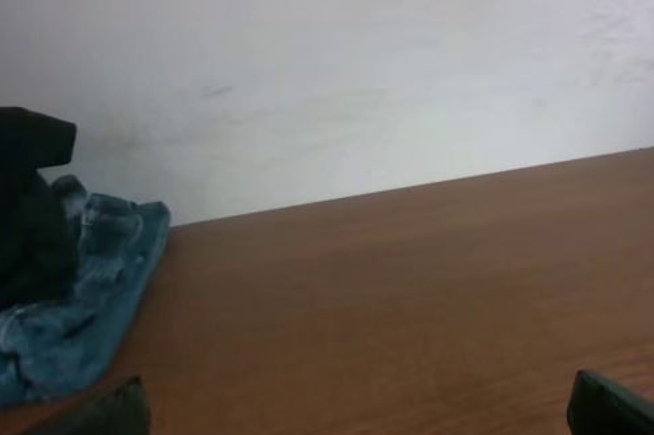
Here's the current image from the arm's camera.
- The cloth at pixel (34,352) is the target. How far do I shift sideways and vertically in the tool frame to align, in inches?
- left: 9.4 inches and down: 5.5 inches
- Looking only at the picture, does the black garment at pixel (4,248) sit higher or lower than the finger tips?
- higher
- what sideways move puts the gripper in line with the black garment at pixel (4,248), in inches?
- left: 11.2 inches
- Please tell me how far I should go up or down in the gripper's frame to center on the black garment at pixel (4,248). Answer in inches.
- down: 3.3 inches
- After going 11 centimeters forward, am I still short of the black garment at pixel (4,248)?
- yes
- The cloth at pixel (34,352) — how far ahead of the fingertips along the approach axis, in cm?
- 17.5 centimeters
